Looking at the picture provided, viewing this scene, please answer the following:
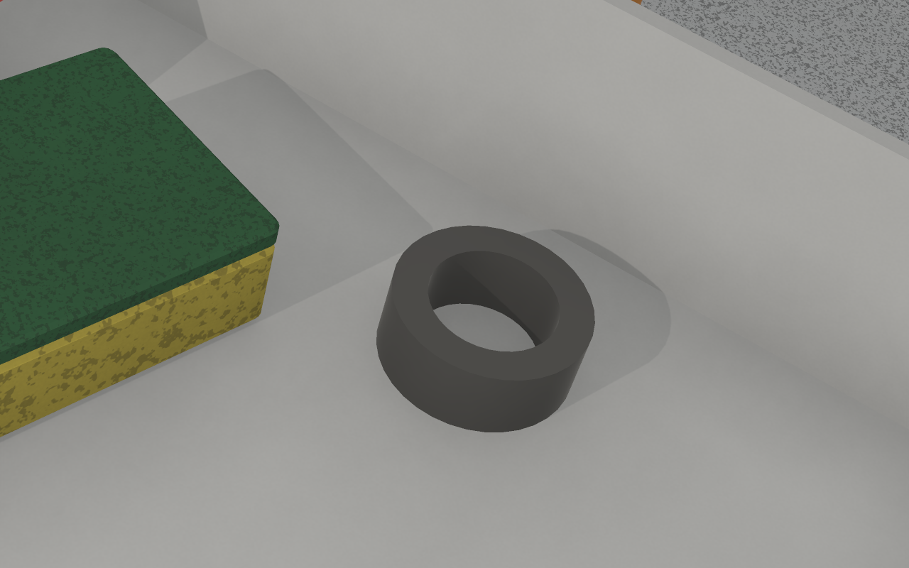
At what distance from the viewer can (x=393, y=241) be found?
0.43m

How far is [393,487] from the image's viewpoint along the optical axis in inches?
14.88

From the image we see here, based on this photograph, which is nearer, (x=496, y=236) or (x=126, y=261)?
(x=126, y=261)

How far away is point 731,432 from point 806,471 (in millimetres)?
20

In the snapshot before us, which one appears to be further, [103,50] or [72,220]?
[103,50]

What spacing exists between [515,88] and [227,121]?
0.08 m

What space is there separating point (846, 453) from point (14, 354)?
201 millimetres

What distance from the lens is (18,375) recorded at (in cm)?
35.0

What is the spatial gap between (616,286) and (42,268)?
152mm

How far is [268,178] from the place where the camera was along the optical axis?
0.44 metres

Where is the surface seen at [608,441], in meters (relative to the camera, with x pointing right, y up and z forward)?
(0.036, -0.037, 0.402)

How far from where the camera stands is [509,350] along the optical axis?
41.5cm

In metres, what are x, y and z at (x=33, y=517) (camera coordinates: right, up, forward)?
(-0.087, -0.048, 0.352)

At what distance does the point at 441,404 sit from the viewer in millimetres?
391

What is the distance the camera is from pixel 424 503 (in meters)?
0.38

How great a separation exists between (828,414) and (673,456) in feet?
0.15

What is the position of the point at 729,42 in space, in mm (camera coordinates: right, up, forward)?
(290, 254, 1785)

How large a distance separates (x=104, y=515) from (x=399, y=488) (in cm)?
6.5

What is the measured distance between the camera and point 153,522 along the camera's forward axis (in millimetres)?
357

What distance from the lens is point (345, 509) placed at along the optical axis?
1.217 feet

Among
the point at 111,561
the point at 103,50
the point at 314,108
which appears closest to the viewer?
the point at 111,561

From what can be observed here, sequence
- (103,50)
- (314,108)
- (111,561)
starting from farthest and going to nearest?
(314,108) > (103,50) > (111,561)
